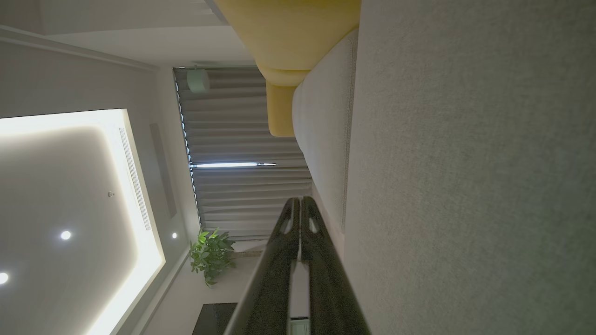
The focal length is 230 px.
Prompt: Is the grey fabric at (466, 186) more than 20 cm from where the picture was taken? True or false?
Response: False.

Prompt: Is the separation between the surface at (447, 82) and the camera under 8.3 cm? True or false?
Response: False.

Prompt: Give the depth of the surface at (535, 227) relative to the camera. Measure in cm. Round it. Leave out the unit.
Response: 10

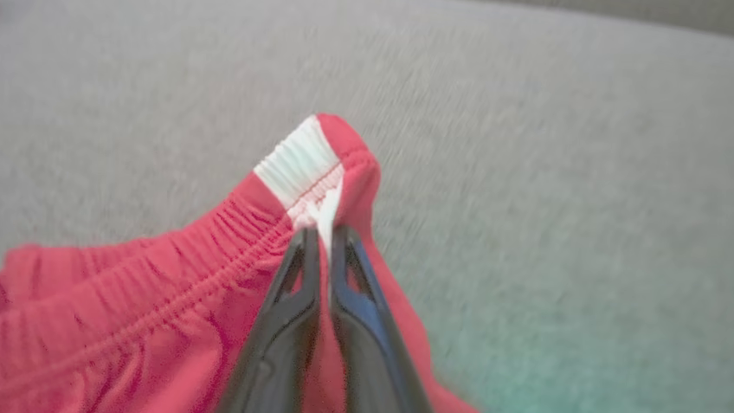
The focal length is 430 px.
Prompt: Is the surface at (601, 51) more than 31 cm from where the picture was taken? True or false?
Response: False.

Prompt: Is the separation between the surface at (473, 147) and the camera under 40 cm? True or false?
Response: True.

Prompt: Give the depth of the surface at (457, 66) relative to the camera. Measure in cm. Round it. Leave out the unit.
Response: 19

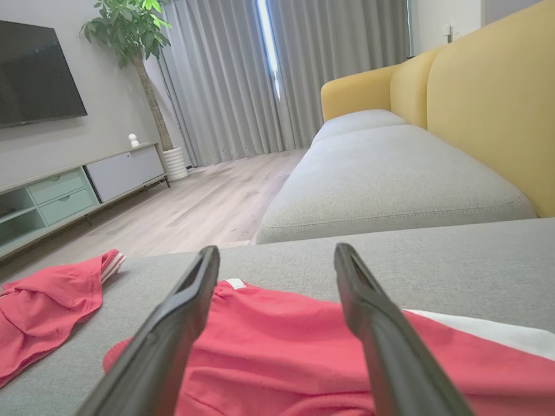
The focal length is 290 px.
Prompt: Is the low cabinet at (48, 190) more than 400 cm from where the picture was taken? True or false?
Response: False.

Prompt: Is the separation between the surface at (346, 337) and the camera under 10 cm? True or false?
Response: False.

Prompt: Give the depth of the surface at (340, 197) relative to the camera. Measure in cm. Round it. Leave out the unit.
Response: 64

